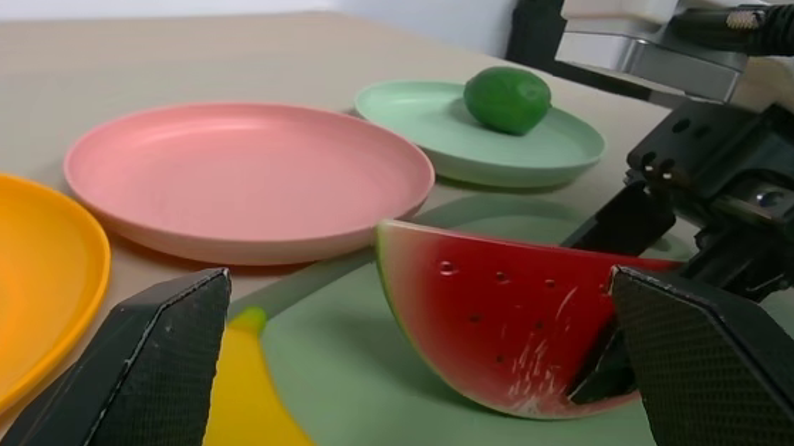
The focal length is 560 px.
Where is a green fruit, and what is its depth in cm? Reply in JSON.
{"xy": [507, 100], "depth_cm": 45.7}
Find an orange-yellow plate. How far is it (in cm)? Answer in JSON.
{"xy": [12, 256], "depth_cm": 24.2}
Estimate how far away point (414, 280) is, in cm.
17.7
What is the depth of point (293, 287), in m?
0.25
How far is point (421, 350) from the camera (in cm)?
18.3
